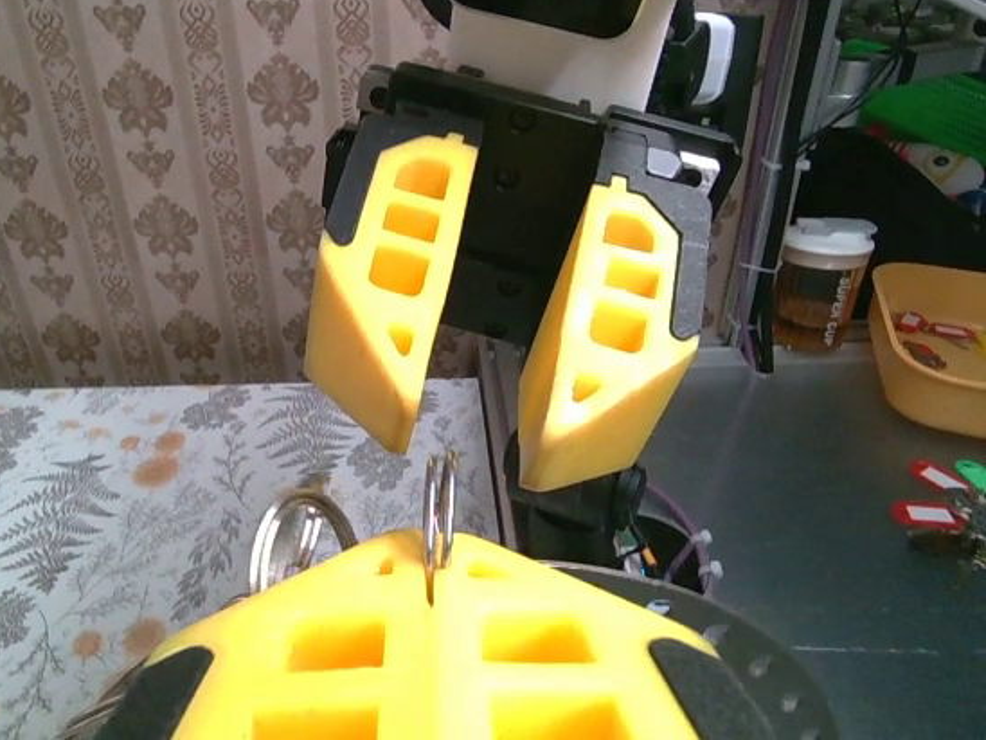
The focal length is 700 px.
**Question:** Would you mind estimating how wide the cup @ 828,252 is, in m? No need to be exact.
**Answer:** roughly 0.08 m

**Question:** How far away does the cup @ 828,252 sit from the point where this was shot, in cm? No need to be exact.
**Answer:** Depth: 71 cm.

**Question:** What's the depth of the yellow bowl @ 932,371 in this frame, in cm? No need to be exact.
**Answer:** Somewhere near 62 cm.

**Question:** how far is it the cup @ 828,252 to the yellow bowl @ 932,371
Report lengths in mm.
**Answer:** Roughly 153 mm.

